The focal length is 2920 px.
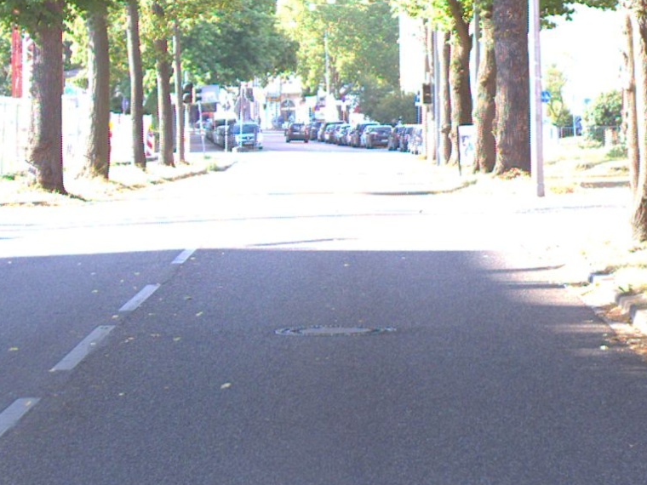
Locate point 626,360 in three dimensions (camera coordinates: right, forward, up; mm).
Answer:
(1731, 16684, -671)

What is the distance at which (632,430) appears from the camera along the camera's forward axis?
43.4ft

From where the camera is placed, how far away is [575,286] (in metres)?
22.5

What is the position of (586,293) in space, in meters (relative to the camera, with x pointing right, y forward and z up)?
(1.98, 22.00, -0.38)

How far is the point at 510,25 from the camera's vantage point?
59.1 meters

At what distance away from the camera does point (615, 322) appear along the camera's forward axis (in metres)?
19.3

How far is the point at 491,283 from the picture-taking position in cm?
2323

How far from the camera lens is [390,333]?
18546 mm

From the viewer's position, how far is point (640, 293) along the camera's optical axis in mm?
20575

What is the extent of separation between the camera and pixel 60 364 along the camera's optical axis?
16867 millimetres

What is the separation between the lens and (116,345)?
1803cm

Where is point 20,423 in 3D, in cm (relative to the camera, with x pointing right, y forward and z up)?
(-143, 1387, -85)
